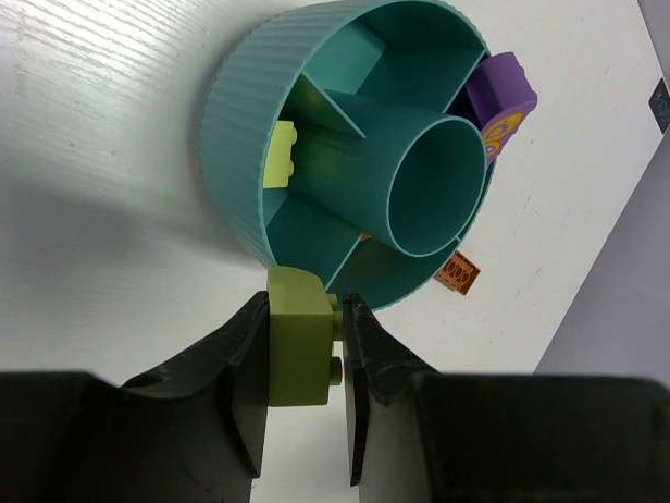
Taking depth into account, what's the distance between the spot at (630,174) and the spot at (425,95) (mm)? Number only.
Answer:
547
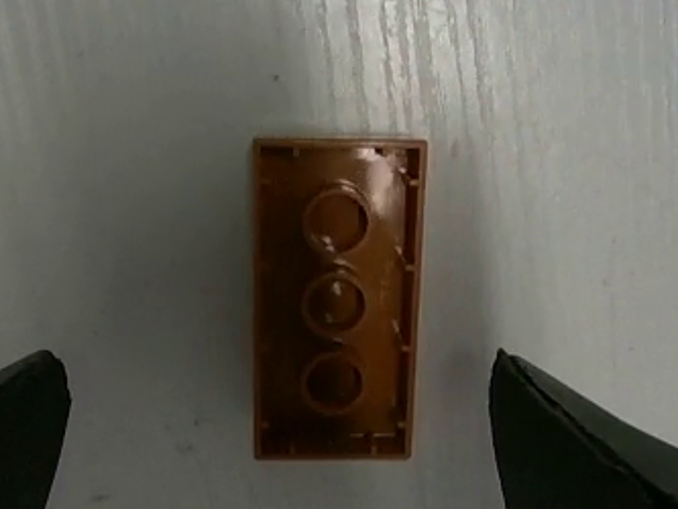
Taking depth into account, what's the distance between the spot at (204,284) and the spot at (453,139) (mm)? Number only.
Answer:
57
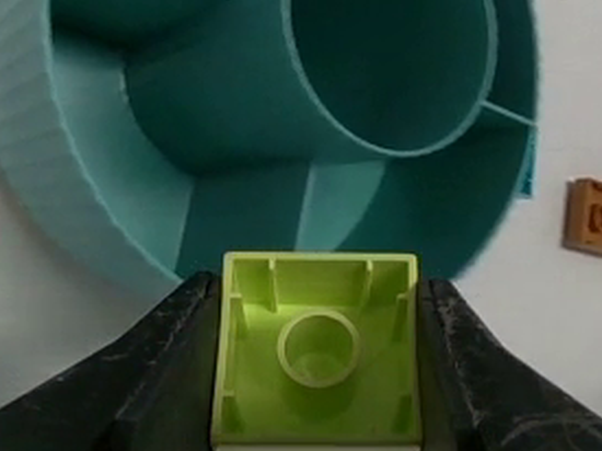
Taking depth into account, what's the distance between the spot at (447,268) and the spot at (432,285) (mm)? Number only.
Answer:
108
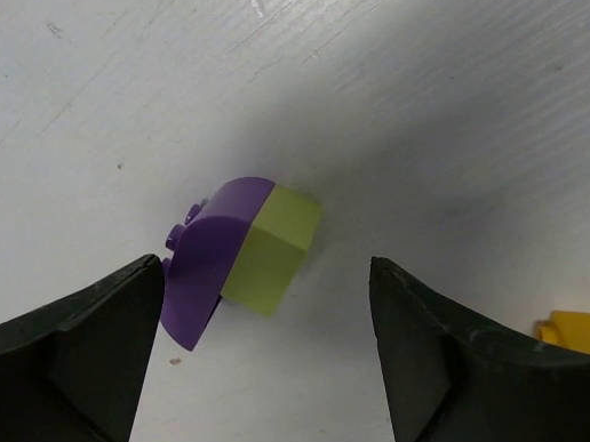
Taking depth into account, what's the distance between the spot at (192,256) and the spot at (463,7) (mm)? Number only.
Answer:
110
